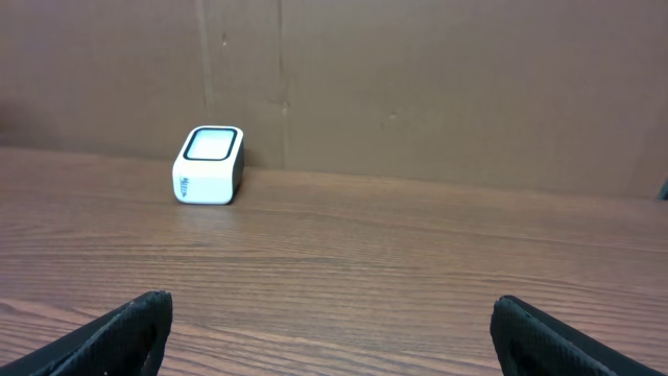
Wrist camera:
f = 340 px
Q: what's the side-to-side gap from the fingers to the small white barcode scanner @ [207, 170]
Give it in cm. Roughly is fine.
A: 18 cm to the left
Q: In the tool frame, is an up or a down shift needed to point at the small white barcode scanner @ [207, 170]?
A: down
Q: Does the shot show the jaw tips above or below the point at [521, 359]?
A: above
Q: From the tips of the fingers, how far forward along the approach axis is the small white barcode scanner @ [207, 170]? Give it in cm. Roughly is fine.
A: 39 cm
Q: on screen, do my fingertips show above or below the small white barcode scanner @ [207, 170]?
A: below
